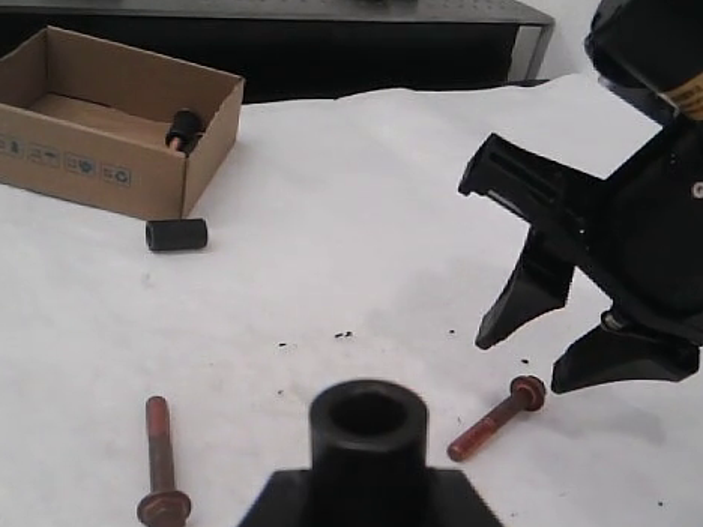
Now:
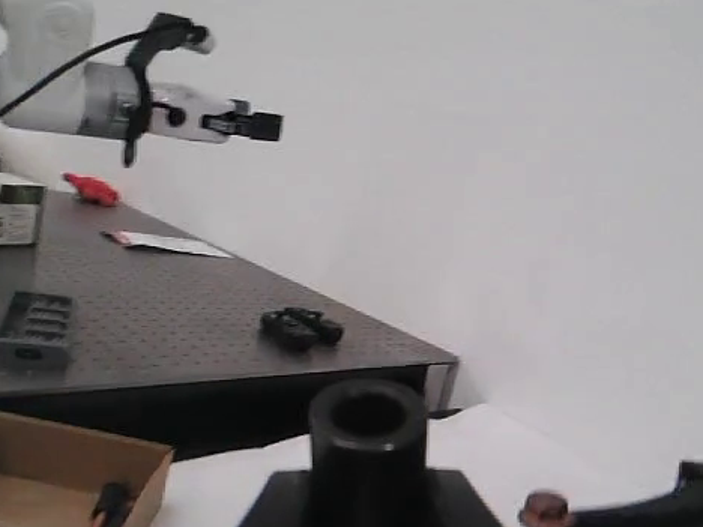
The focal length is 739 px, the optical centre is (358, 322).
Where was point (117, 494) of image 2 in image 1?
[191, 123]
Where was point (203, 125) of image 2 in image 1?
out of view
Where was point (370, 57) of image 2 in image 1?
out of view
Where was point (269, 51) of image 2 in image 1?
out of view
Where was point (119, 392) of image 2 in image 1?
[182, 21]
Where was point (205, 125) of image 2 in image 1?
out of view
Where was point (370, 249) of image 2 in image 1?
out of view
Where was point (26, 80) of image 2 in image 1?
out of view
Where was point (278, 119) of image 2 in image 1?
out of view
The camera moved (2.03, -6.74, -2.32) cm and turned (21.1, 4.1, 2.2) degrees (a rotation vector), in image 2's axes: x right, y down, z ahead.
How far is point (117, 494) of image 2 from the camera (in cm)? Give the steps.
Match in image 1: (191, 123)
Lens distortion: small
With the camera's turn undone = (191, 123) rotated by (-21.1, -4.1, -2.2) degrees = (137, 407)
Shift in y = 407 - 494 = -87 px
Pixels from centre = 407 - 322 = 85 px
Depth = (focal length × move down - pixels from centre × move ahead) / shift = (739 × (-6.74) - 85 × (-2.32)) / (-87) = (-4980.86 - (-197.2)) / (-87) = -4783.66 / (-87) = 55.0 cm
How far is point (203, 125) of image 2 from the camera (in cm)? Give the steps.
Match in image 1: out of view, so can't triangulate
Estimated depth ≈ 77.5 cm
